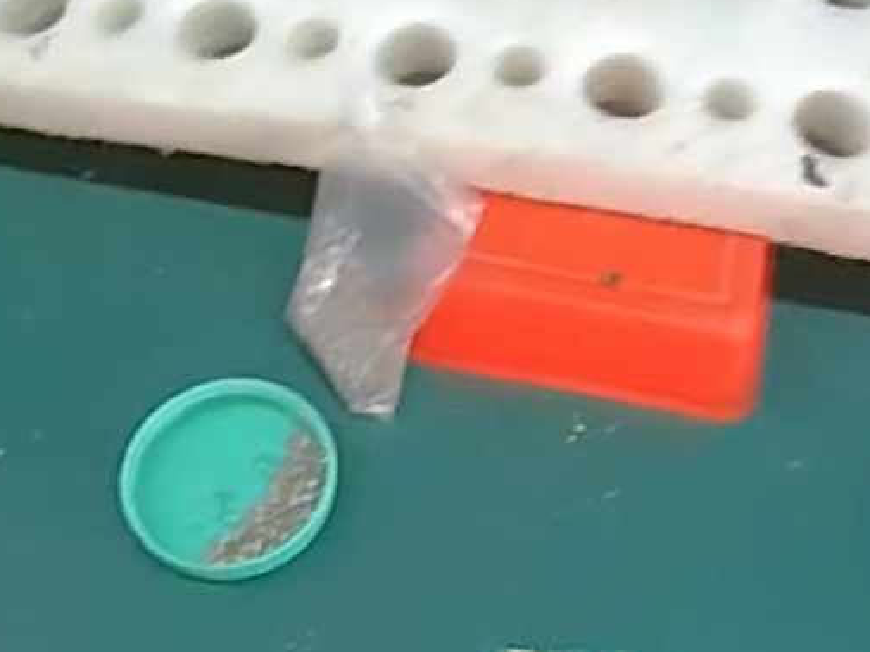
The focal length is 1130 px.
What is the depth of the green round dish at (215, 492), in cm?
37.1
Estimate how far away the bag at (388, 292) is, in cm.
37.0
